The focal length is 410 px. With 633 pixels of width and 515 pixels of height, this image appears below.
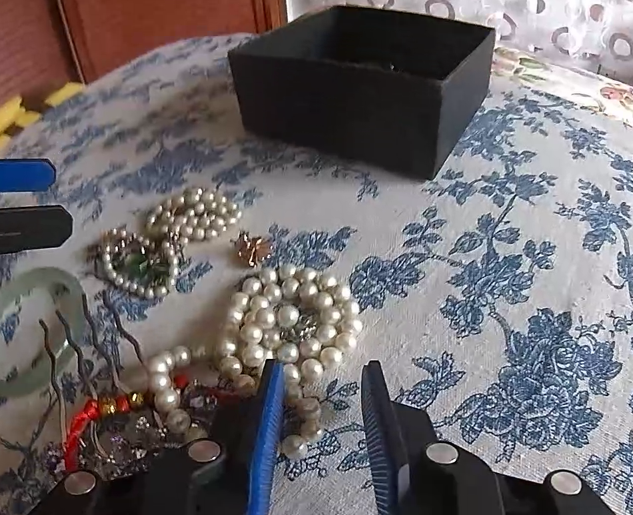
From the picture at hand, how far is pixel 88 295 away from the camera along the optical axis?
0.171m

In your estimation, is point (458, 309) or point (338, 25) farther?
point (338, 25)

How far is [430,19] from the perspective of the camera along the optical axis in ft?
0.817

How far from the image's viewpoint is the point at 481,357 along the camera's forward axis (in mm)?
136

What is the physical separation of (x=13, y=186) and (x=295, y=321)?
170mm

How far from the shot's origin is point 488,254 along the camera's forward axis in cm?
16.9

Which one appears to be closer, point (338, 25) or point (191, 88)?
point (338, 25)

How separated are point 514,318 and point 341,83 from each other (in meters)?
0.134

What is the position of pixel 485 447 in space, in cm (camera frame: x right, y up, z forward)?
(5.4, -6.1, 11.4)

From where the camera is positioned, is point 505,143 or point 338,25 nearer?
point 505,143

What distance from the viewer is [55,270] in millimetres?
185

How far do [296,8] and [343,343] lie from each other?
248.7cm

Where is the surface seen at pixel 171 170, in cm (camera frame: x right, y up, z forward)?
(-8.7, 5.3, 23.3)

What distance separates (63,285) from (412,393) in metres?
0.168

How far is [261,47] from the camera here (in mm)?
231

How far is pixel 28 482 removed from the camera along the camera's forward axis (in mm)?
110

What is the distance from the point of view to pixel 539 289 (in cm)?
15.4
